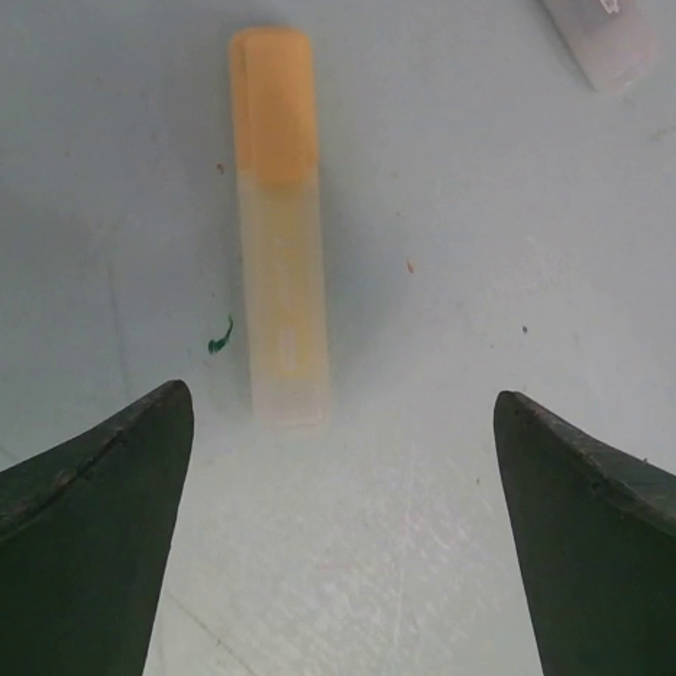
Question: Suppose another picture is butted against this photo's right edge. Is the pink marker at x=605, y=28 nearer that shared border than the opposite edge?
Answer: yes

Question: A curtain drawn sideways across the camera's view hides the pale yellow marker at x=268, y=52 sooner than the pink marker at x=605, y=28. Was it drawn from the right or left?
Answer: left

